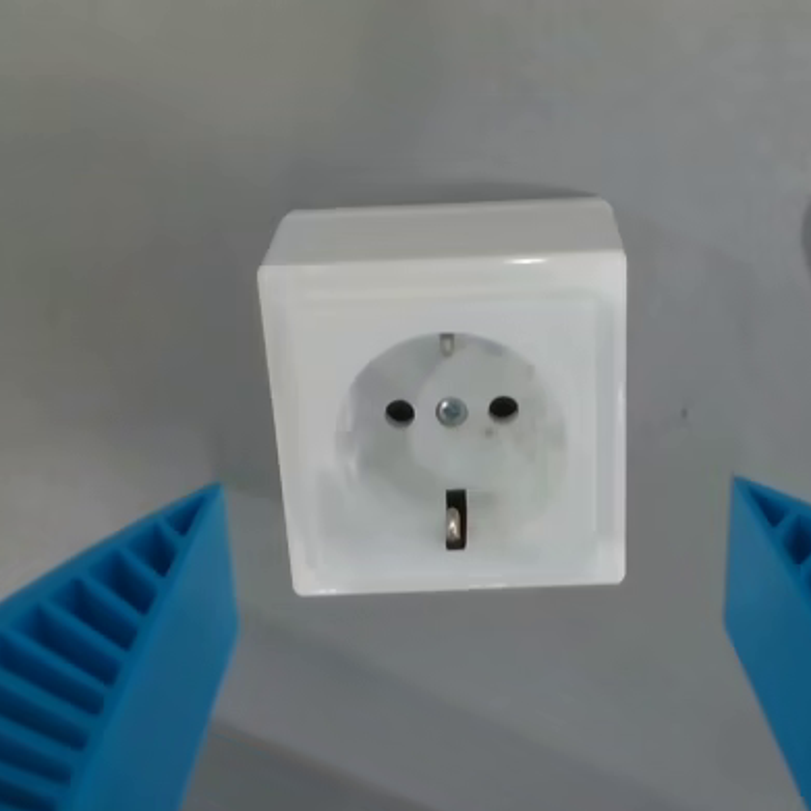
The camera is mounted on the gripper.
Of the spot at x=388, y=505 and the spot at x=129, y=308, the spot at x=388, y=505 is higher.
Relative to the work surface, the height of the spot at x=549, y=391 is 0.047 meters.
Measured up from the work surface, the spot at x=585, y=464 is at 0.049 meters.
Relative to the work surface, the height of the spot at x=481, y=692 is 0.000 meters.
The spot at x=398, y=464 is 0.036 meters above the work surface.
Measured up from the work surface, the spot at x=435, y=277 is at 0.045 meters.
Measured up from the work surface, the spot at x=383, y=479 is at 0.041 meters.
